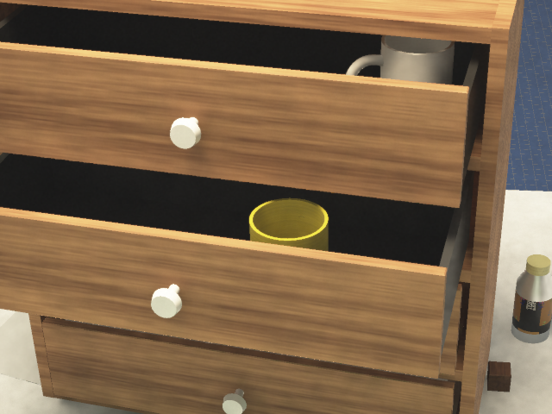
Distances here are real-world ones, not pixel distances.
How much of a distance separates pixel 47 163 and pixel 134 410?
12.88 inches

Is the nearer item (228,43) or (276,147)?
(276,147)

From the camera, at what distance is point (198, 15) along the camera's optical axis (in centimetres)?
103.9

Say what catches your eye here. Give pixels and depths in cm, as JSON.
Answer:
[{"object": "bottle", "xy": [533, 301], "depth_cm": 140.3}]

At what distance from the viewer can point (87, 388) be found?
1327 mm

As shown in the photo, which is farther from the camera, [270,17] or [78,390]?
[78,390]

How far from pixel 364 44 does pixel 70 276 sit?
387 millimetres

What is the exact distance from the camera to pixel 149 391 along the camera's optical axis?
1.301 m

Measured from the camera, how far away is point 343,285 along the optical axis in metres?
0.940

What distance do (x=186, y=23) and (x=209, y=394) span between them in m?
0.425

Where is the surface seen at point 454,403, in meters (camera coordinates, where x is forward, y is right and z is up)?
(1.261, 0.205, -0.225)

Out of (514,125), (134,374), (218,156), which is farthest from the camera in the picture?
(514,125)

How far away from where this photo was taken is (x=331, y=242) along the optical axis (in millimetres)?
1148

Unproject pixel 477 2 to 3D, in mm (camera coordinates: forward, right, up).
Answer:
(1020, 187, 190)

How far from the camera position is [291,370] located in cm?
122.3

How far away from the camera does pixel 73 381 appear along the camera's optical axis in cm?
132.8

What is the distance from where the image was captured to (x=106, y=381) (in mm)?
1312

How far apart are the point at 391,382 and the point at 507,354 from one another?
0.938ft
